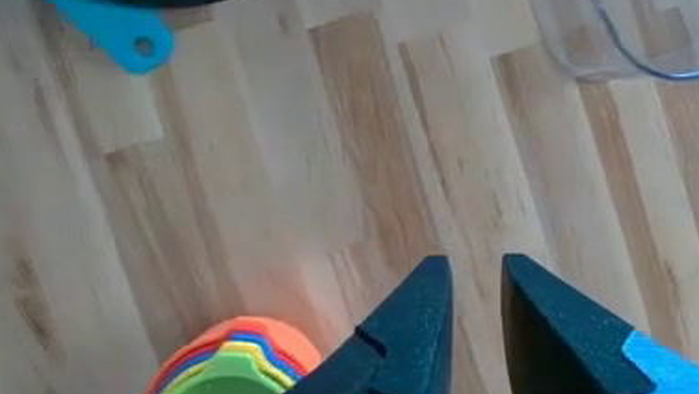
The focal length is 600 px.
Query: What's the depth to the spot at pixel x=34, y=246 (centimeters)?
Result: It's 34.1 centimetres away.
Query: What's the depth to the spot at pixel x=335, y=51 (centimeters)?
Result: It's 32.8 centimetres away.
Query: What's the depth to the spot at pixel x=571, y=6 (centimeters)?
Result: It's 32.2 centimetres away.
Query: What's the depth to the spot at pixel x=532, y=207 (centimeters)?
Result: It's 33.1 centimetres away.
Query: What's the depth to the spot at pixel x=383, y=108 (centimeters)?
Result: It's 33.0 centimetres away.
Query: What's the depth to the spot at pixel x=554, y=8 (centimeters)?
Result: It's 32.2 centimetres away.
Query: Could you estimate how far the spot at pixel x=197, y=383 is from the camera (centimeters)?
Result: About 27.5 centimetres from the camera.
